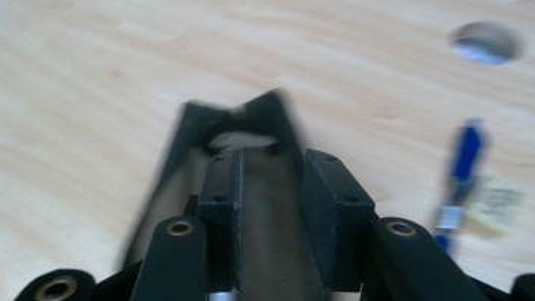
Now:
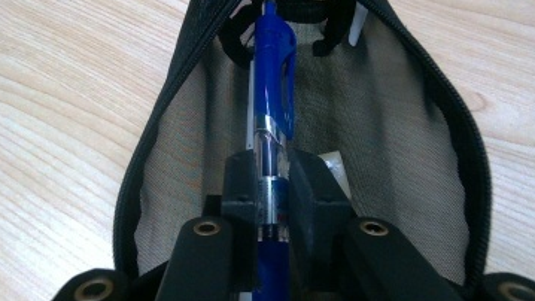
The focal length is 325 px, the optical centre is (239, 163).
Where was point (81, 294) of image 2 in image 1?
on the gripper
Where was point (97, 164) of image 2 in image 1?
[100, 233]
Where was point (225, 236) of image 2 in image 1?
on the gripper
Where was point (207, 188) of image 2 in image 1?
hidden
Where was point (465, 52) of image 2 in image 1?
[373, 156]
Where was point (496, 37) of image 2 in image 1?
[394, 146]
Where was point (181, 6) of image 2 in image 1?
[172, 114]
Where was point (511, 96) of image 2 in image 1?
[404, 189]
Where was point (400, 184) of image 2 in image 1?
hidden
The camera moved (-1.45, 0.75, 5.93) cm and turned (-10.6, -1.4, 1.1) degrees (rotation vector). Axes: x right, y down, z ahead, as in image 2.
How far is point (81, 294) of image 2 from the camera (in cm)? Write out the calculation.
Match in image 1: it moves with the camera, so can't triangulate
Estimated depth ≈ 5.9 cm
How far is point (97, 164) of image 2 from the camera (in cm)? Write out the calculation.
Match in image 1: (100, 233)
Lens distortion: small
Corrected for the turn = (100, 233) rotated by (10.6, 1.4, -1.1) degrees = (113, 174)
Parallax in x = 113 - 97 = 16 px
Pixels from centre = 113 - 239 = -126 px
Depth = (focal length · move right - pixels from centre · move ahead) / parallax = (325 · (-1.45) - (-126) · 5.93) / 16 = (-471.25 - (-747.18)) / 16 = 275.93 / 16 = 17.2 cm
